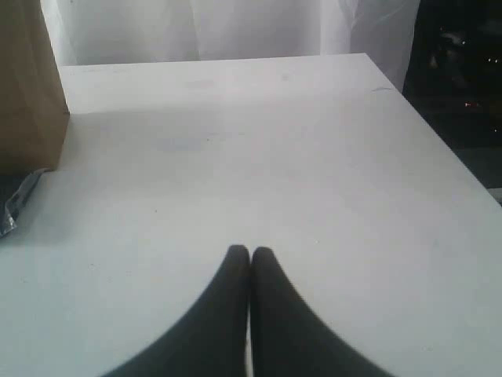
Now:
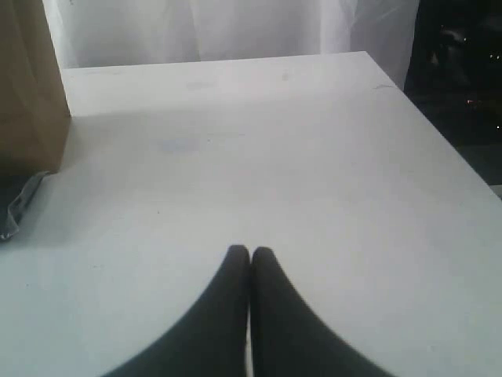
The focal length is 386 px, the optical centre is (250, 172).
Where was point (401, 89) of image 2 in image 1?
[400, 91]
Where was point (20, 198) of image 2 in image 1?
[17, 194]
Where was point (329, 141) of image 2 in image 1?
[328, 142]
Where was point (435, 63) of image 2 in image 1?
[434, 65]
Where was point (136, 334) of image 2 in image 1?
[133, 332]
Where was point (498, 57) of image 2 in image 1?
[496, 61]
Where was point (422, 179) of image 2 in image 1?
[421, 181]
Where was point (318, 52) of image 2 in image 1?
[318, 52]
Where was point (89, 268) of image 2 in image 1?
[87, 265]
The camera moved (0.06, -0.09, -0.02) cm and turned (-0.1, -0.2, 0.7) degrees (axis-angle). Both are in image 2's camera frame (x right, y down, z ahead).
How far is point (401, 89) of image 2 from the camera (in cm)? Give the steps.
In image 1: (400, 91)
Lens distortion: small
Corrected for the turn = (400, 91) rotated by (0.1, 0.2, -0.7) degrees = (401, 88)
Shift in y = 88 - 89 = -1 px, too small to triangulate
Depth ~ 88.4 cm
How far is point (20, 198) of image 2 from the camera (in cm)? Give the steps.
In image 1: (17, 194)
Lens distortion: small
Corrected for the turn = (17, 194) rotated by (0.1, 0.2, -0.7) degrees = (19, 196)
Shift in y = 196 - 198 = -2 px, too small to triangulate
Depth ~ 37.2 cm
